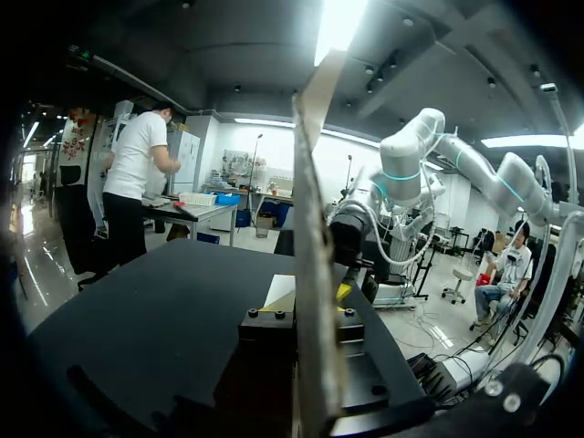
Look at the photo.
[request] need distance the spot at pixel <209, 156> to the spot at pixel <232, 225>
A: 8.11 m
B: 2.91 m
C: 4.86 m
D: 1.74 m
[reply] B
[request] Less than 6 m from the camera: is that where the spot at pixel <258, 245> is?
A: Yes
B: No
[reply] A
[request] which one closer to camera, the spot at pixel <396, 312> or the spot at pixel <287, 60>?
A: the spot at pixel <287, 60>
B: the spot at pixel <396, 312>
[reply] B
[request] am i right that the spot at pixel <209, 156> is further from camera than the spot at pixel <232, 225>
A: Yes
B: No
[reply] A
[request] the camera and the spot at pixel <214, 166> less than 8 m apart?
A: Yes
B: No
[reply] A
